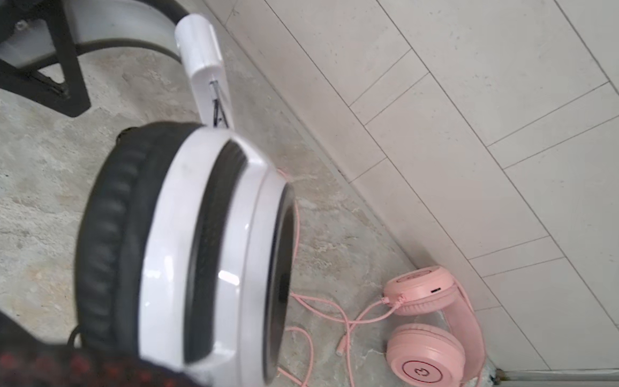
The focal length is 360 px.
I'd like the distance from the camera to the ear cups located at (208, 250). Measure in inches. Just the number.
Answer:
3.6
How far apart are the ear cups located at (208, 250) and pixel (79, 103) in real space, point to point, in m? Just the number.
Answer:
0.179
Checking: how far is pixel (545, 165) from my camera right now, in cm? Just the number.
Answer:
51.1
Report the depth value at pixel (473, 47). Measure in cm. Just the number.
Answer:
48.4
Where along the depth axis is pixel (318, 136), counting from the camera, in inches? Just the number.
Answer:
26.0
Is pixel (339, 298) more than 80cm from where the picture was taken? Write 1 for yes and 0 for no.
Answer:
0
